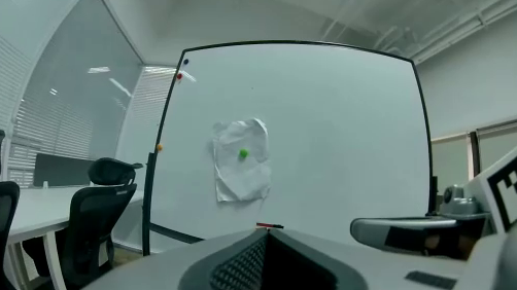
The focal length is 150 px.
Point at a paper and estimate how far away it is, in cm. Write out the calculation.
Position in the image: (241, 176)
Endpoints: (239, 120), (244, 200)
Apparent size = √((244 - 239)² + (200 - 120)²) = 80 px
True size ≈ 29.5 cm
Distance from the camera = focal length × true size / apparent size = 150 × 29.5 / 80 = 55.3 cm
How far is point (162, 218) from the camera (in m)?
0.563
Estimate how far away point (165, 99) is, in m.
1.661
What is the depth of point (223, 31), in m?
1.786
